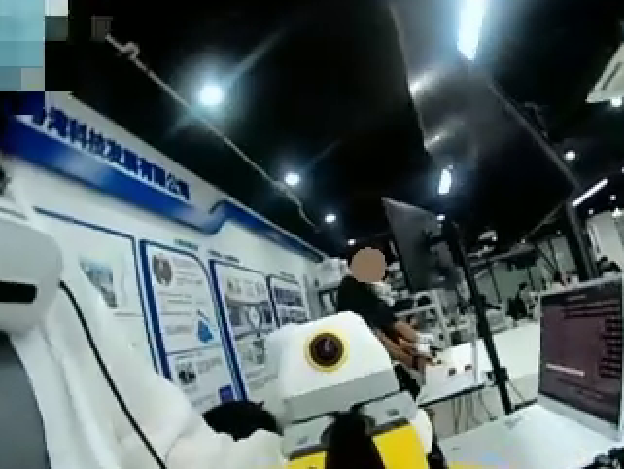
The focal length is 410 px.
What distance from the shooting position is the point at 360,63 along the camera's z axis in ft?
9.32

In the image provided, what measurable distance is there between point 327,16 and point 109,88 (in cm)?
147.5

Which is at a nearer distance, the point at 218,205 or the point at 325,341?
the point at 325,341

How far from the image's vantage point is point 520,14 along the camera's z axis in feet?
7.50

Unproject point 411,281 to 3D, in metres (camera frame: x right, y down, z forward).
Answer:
(0.336, 0.157, 1.362)

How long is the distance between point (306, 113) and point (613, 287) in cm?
311.8

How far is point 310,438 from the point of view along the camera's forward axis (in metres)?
0.21

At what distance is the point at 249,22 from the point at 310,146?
1604 mm

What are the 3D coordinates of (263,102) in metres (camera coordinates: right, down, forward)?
(-0.407, -1.044, 3.123)

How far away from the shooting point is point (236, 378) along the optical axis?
243.5 cm

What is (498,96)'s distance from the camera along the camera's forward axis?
42.8 cm

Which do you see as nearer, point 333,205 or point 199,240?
point 199,240

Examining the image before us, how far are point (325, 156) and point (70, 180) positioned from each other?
2559 millimetres

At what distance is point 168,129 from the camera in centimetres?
288.9

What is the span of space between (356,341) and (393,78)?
3100 millimetres

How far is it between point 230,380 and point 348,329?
2327 millimetres

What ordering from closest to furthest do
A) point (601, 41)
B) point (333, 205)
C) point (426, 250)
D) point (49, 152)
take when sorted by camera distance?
point (426, 250), point (49, 152), point (601, 41), point (333, 205)

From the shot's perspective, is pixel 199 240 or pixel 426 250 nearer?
pixel 426 250

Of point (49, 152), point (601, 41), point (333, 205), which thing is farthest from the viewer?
point (333, 205)

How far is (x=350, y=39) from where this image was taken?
8.535 ft

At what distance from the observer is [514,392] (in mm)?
1355

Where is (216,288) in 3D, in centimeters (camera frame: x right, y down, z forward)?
(-65.6, 35.5, 274.0)

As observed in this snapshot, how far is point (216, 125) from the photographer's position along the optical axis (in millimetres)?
3257
